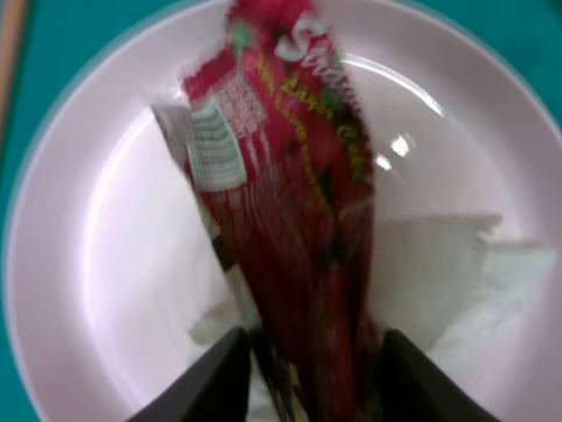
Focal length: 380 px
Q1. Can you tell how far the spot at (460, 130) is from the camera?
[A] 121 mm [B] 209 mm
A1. [A]

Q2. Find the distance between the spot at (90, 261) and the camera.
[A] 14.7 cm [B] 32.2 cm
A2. [A]

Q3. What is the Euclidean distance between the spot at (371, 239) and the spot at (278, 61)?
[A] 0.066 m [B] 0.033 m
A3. [A]

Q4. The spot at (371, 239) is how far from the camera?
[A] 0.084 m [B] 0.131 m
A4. [B]

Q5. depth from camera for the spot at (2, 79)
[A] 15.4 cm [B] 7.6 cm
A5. [A]

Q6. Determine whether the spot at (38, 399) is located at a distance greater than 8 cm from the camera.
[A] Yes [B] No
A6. [A]

